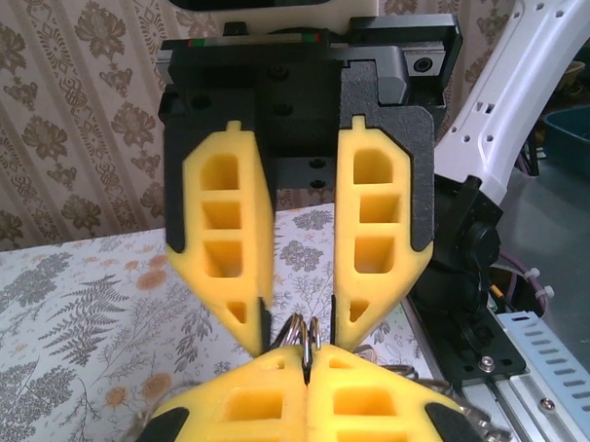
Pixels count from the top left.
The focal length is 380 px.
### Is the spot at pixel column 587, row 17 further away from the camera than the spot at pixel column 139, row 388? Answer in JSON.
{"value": false}

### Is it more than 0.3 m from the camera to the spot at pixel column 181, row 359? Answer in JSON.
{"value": true}

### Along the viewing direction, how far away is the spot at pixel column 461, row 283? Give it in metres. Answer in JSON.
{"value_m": 0.348}

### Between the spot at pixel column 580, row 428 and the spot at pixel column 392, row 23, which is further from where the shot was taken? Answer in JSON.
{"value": "spot at pixel column 580, row 428"}

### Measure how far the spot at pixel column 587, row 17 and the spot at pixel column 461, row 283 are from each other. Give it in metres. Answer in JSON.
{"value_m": 0.243}

